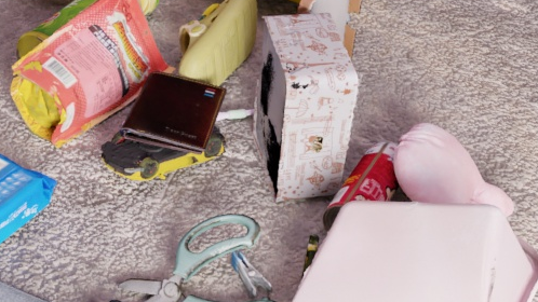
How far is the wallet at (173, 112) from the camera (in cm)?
112.3
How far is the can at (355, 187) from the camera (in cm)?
109.8
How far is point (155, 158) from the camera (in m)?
1.099
